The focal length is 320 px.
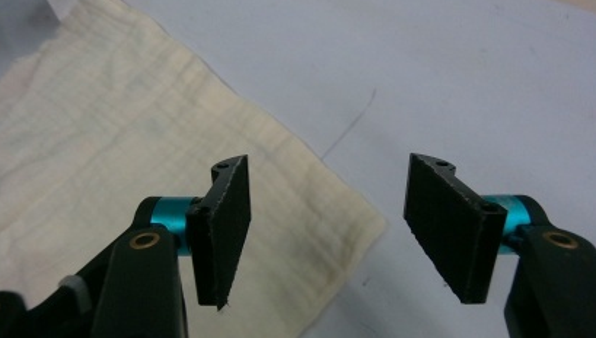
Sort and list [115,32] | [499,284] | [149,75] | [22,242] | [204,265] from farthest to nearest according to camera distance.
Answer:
1. [115,32]
2. [149,75]
3. [22,242]
4. [499,284]
5. [204,265]

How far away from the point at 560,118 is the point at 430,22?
0.288 ft

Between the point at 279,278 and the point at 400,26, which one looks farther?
the point at 400,26

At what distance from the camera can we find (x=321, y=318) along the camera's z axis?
132mm

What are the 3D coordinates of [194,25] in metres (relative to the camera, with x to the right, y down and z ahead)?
(-0.074, -0.103, 0.226)

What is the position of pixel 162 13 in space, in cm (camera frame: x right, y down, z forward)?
(-10.3, -11.8, 23.8)

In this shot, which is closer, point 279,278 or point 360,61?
point 279,278

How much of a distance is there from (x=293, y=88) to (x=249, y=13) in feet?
0.25

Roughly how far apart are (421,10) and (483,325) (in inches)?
6.87

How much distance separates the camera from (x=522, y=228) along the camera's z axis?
0.07 m

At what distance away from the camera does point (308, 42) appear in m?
0.20

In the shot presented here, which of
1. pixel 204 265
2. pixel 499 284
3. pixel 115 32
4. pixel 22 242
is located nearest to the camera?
pixel 204 265

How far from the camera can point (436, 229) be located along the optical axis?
0.09 m

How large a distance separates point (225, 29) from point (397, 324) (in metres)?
0.20

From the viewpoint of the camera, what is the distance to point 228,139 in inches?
7.03

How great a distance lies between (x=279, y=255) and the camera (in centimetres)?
14.6

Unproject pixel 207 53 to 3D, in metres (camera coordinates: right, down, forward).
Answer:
(-0.061, -0.078, 0.211)

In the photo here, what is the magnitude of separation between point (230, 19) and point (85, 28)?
0.407 ft

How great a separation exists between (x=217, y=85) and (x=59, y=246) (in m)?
0.13

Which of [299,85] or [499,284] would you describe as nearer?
[499,284]

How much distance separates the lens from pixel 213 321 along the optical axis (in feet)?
0.46

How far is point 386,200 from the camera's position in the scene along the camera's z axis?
0.15 metres

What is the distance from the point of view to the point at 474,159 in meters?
0.15
